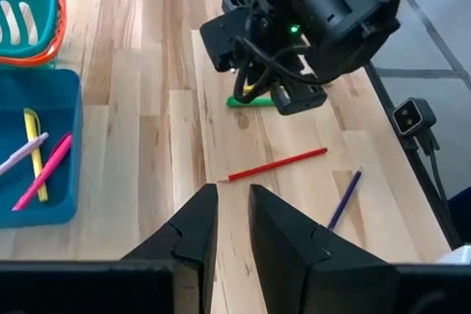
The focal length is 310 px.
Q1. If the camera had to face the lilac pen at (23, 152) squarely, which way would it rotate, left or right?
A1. left

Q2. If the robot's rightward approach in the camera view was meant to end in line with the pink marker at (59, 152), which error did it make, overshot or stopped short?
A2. overshot

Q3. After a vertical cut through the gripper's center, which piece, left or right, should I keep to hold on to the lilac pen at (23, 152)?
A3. left

